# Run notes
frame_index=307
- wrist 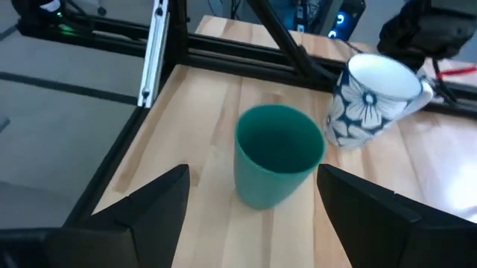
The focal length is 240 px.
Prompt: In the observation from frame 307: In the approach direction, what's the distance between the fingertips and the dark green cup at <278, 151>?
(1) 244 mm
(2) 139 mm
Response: 2

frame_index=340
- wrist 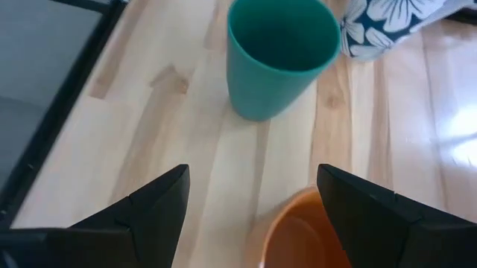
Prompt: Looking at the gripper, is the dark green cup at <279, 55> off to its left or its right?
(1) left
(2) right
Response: 2

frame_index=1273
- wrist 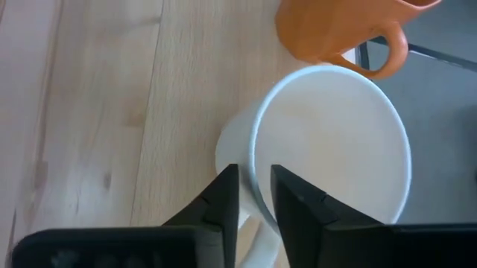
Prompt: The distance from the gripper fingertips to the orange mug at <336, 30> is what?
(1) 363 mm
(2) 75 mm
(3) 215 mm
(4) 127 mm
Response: 4

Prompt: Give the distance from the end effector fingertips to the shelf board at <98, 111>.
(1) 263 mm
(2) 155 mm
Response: 1

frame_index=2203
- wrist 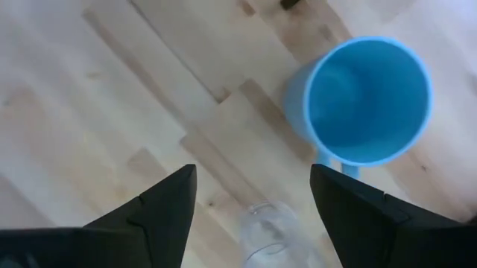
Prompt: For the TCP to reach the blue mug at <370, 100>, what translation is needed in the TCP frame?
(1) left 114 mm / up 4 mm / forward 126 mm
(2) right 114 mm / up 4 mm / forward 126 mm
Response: 2

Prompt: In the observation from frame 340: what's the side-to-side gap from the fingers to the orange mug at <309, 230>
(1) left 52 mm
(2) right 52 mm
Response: 2

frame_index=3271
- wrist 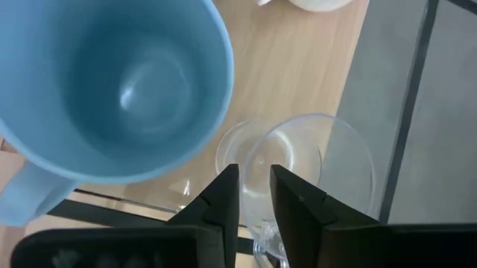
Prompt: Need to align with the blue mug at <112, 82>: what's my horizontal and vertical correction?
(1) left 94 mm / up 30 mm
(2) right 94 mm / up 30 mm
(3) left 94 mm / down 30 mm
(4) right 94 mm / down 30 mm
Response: 1

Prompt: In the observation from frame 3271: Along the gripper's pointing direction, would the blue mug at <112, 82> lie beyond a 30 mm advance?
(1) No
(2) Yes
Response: 2

